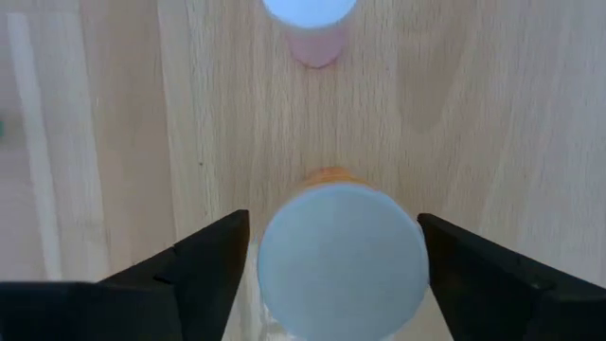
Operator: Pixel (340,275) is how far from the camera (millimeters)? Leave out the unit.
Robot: 78
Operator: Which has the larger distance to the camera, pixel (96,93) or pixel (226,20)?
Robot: pixel (96,93)
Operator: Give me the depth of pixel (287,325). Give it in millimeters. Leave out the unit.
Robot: 79
